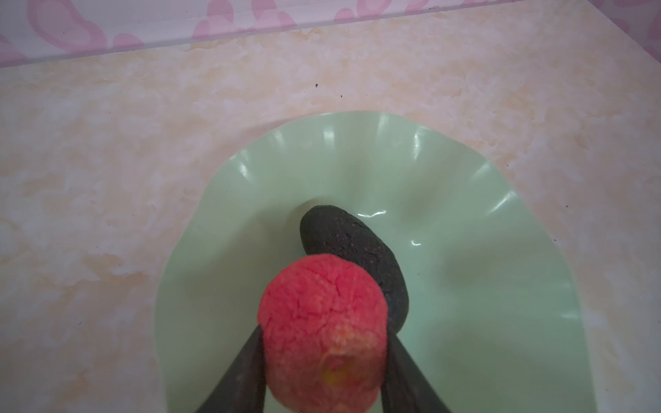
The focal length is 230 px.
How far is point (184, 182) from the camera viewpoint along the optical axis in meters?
0.20

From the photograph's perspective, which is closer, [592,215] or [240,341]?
[240,341]

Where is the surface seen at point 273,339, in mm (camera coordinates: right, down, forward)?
(-17, 42, 78)

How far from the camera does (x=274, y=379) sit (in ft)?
0.26

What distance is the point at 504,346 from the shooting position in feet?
0.47

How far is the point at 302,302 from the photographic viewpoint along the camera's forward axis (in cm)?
8.1

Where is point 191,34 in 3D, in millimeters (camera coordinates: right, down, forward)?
(-166, -203, 293)

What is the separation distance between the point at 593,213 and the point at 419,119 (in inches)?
7.42

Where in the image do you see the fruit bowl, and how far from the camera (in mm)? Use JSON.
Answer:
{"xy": [464, 285], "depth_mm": 168}

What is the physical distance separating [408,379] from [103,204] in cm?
24.4

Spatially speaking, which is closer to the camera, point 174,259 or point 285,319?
point 285,319

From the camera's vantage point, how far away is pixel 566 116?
0.28m

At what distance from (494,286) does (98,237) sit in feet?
0.95

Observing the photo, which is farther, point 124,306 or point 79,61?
point 79,61

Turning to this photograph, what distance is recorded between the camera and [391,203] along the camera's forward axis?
0.19 metres

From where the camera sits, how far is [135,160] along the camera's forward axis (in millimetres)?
208

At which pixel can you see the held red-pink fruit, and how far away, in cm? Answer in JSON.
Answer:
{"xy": [321, 321], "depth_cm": 7.7}

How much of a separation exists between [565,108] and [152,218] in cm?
46.3

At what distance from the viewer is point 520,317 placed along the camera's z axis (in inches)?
5.61
